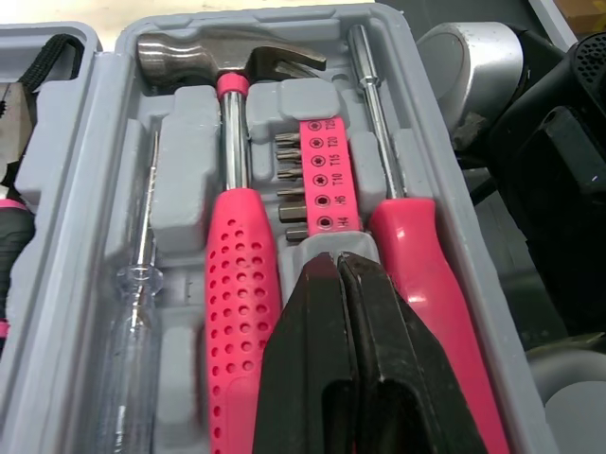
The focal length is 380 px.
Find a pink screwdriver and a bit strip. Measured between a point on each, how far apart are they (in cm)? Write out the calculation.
Pink screwdriver: pixel (417, 256), depth ~ 10.3 cm
Bit strip: pixel (317, 174), depth ~ 11.7 cm
Difference in the image plane ~ 3.6 cm
Depth difference = 11.7 - 10.3 = 1.4 cm
Total distance = sqrt(difference in the image plane**2 + depth difference**2) = sqrt(3.6**2 + 1.4**2) = 3.9 cm
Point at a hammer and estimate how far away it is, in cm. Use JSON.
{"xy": [238, 285], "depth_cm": 9.8}
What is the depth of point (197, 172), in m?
0.12
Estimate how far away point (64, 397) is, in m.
0.09
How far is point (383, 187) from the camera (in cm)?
11.5
